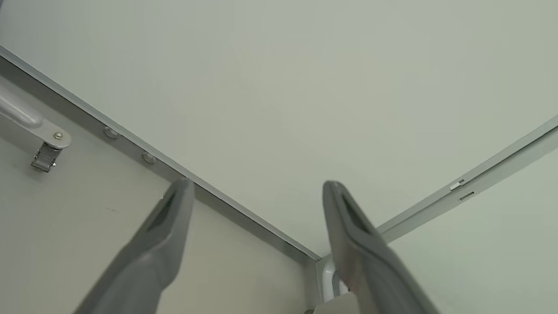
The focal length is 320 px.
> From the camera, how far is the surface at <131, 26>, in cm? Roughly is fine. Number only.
62
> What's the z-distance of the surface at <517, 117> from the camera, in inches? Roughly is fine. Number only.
28
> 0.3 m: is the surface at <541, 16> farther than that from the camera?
yes
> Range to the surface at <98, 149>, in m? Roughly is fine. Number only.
0.64
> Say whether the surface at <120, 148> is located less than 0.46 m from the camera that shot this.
no
